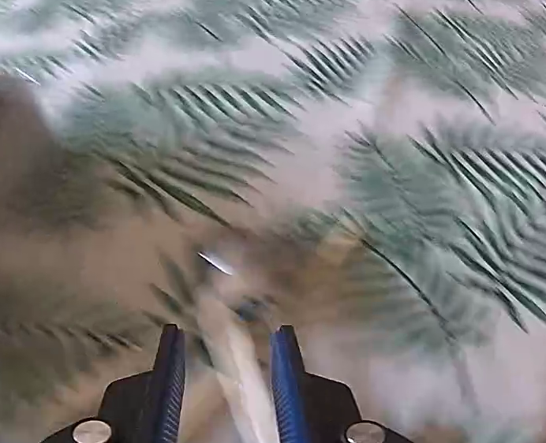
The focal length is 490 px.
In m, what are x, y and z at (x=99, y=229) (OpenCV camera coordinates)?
(-0.094, 0.005, 0.253)

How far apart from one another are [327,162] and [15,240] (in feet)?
0.616

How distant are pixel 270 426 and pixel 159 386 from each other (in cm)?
10.7

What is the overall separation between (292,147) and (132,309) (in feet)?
0.455

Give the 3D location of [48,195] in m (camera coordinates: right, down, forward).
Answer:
(-0.135, -0.016, 0.271)

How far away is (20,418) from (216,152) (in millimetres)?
188

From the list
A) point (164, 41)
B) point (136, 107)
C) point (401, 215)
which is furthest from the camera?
point (164, 41)

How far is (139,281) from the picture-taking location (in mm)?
230

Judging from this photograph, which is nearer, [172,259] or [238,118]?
[172,259]

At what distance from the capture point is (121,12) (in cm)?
44.3

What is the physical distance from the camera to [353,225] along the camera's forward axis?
10.00 inches

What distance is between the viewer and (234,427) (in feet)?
0.602

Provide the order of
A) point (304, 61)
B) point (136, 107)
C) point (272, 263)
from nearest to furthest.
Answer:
point (272, 263), point (136, 107), point (304, 61)

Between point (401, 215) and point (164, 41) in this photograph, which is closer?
point (401, 215)

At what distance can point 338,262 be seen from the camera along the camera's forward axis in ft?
0.782

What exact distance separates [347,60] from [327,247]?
0.619ft

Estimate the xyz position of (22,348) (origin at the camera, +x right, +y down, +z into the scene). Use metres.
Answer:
(-0.118, 0.061, 0.203)

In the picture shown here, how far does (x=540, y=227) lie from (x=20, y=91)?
13.02 inches

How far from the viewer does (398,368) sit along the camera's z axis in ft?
0.656

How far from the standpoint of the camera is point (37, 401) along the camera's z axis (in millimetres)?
186

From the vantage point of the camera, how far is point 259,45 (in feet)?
1.256

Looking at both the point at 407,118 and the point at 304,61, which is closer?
the point at 407,118

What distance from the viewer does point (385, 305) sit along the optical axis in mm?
221
